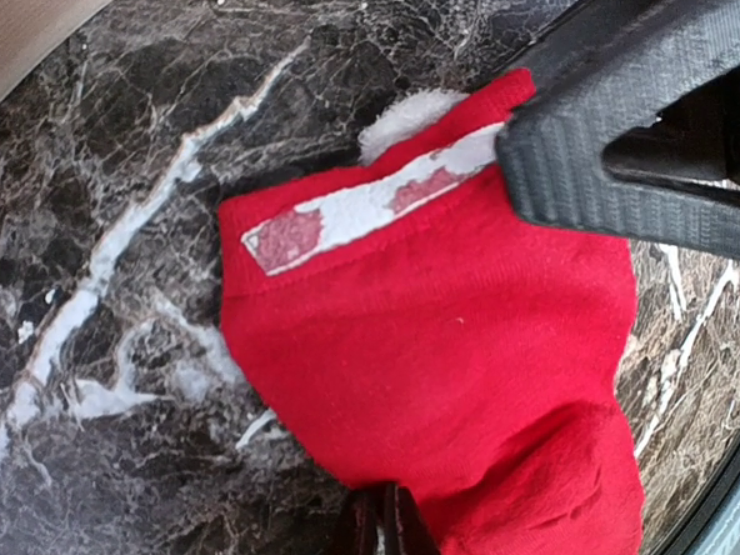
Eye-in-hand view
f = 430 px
How far does the red fabric sock sit to either side of the jaws? [centimetres] Use a full sentence. -> The left/right gap between the gripper fingers and the red fabric sock measures 1.0 cm right.
What's the approach distance from the fingertips to the red fabric sock? [centimetres] Use a full sentence. -> The remaining forward travel before the fingers are even with the red fabric sock is 0.7 cm.
How far up or down in the gripper frame must the TCP shift to be aligned with the red fabric sock? [centimetres] Use a full sentence. -> In the eye-in-hand camera, the up/down gap between the gripper's aim and the red fabric sock is 3.9 cm up.
